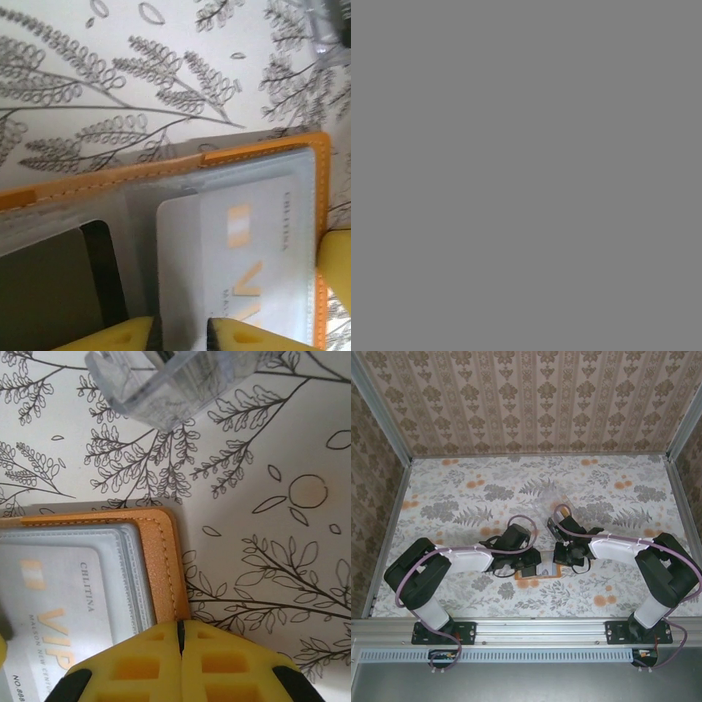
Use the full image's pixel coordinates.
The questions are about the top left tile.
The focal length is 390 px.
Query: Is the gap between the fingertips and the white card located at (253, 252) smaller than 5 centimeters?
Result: Yes.
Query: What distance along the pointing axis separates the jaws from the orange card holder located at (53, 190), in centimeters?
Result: 0.5
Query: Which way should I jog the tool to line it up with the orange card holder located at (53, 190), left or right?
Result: left
